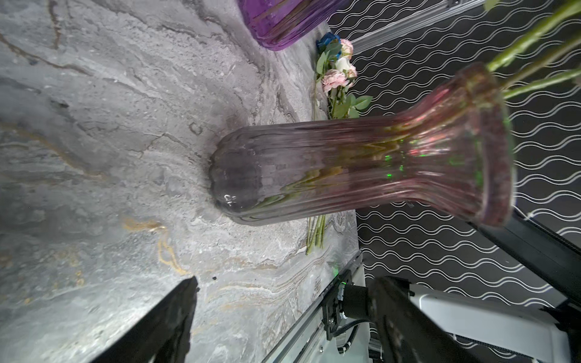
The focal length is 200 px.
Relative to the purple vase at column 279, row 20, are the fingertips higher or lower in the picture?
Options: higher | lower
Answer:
lower
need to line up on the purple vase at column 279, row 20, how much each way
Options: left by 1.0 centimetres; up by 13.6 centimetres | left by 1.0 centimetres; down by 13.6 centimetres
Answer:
left by 1.0 centimetres; up by 13.6 centimetres
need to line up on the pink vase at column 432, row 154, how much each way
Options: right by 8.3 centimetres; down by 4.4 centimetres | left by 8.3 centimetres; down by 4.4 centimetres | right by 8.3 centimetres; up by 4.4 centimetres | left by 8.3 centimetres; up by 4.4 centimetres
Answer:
right by 8.3 centimetres; up by 4.4 centimetres
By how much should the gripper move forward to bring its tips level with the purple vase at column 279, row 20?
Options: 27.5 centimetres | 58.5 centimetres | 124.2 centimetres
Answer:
27.5 centimetres
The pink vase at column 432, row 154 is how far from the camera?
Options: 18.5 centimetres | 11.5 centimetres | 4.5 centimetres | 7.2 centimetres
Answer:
11.5 centimetres
